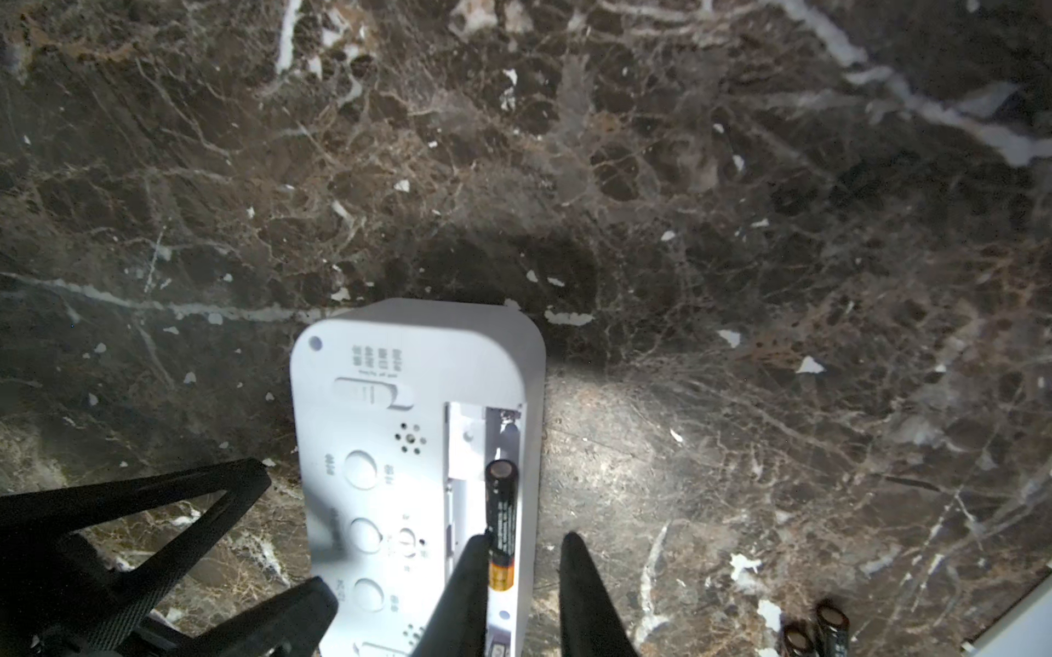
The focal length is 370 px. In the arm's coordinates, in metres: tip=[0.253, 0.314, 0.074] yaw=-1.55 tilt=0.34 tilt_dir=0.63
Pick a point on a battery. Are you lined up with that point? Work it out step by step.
Battery: at (501, 511)
Where the gripper would land: (552, 440)
Gap right in the picture ≈ -0.009 m
Gap up in the picture ≈ -0.001 m
Picture right, in the arm's axes = (cos(yaw), sin(yaw)) = (cos(-1.55), sin(-1.55)) = (0.021, -1.000)
Picture up, in the arm's axes = (-sin(yaw), cos(yaw)) = (1.000, 0.021)
Move = gap right × picture right + gap up × picture up = -0.009 × (0.021, -1.000) + (-0.001) × (1.000, 0.021) = (-0.001, 0.009) m
Goal = tip + move = (0.253, 0.314) + (-0.001, 0.009) = (0.252, 0.323) m
Distance to move = √((-0.001)² + 0.009²) = 0.009 m
Lined up (within 0.02 m)? 0.009 < 0.02, so yes
